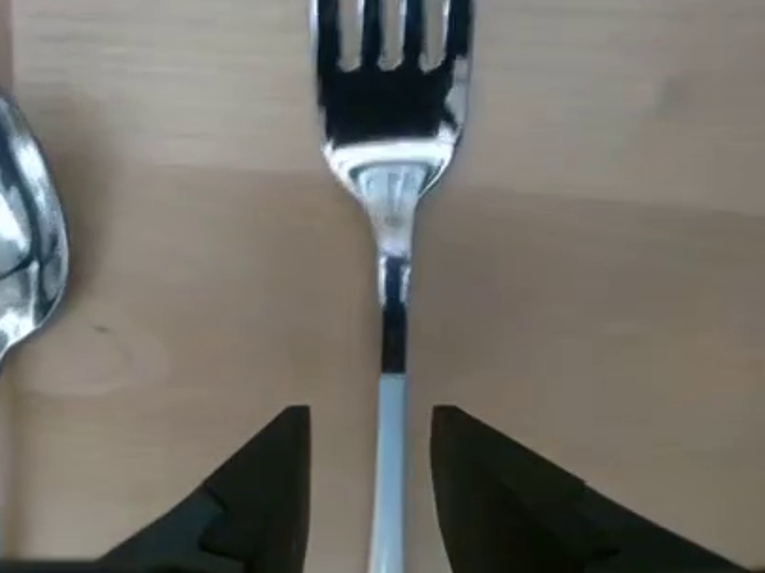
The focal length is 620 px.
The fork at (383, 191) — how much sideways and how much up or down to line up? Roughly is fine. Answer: right by 0.00 m; up by 0.04 m
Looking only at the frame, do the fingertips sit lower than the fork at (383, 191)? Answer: yes
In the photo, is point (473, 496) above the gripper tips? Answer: no
